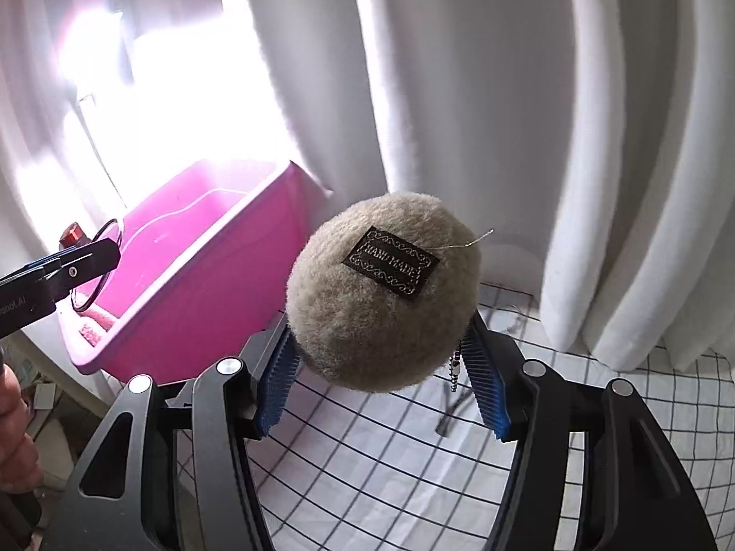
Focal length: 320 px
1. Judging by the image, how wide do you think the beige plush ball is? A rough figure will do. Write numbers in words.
Six centimetres.
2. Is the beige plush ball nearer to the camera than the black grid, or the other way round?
The beige plush ball.
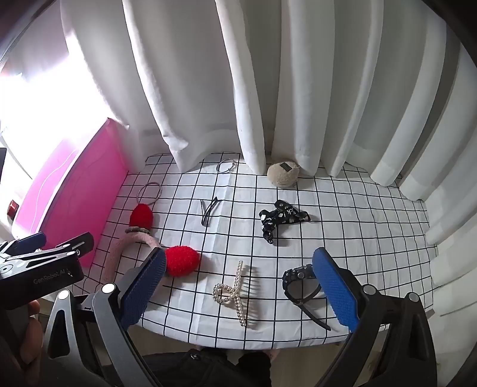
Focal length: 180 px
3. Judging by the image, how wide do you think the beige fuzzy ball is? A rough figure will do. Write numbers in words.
Seven centimetres.
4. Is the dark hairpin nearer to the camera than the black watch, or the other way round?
The black watch.
